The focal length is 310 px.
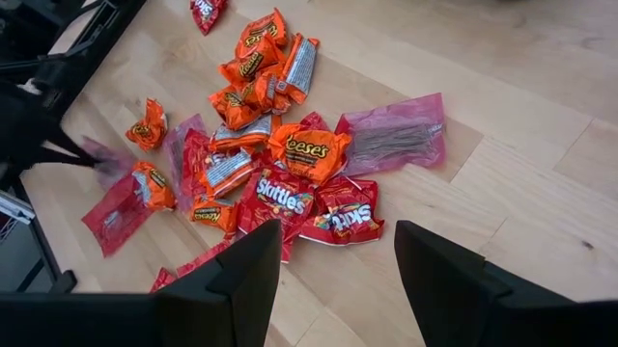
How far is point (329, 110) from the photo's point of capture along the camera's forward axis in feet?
1.025

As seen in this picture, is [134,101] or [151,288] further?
[134,101]

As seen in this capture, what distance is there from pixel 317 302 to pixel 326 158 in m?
0.122

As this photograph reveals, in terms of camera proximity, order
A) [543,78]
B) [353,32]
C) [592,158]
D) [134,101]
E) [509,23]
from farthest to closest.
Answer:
[134,101] → [353,32] → [509,23] → [543,78] → [592,158]

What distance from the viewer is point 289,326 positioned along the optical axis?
0.267 meters

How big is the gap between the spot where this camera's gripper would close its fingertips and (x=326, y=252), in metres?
0.170

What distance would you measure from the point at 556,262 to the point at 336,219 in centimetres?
15.2

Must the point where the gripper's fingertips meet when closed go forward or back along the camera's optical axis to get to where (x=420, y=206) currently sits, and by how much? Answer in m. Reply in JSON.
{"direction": "forward", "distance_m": 0.142}

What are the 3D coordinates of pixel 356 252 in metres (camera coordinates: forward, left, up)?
(0.262, -0.038, -0.064)

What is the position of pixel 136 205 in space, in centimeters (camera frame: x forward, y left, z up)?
(38.2, 21.5, -3.7)

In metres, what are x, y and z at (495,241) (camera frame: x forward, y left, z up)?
(0.223, -0.133, -0.047)

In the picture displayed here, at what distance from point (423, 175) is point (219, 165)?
0.195 m

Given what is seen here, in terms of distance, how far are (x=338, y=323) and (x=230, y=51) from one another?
33.9 cm

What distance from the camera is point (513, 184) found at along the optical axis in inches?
9.02

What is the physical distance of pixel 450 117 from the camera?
10.31 inches

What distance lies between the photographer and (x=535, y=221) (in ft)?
0.712

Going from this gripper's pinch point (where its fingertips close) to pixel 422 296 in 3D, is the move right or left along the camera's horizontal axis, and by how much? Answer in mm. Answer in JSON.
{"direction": "right", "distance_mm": 20}

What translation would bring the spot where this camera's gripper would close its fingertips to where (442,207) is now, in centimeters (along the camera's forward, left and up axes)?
(13.5, -9.3, -0.7)

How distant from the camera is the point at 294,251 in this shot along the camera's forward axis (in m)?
0.286

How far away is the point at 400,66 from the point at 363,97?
0.147 feet

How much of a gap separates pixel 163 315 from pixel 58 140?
436 millimetres

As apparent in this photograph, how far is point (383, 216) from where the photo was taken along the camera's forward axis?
261 mm

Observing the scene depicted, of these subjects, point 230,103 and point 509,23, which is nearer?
point 509,23

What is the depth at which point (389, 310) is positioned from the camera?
0.239 metres

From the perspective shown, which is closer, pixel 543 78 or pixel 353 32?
pixel 543 78

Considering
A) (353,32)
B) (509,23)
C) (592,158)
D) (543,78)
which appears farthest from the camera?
(353,32)

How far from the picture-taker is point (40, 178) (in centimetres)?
49.9
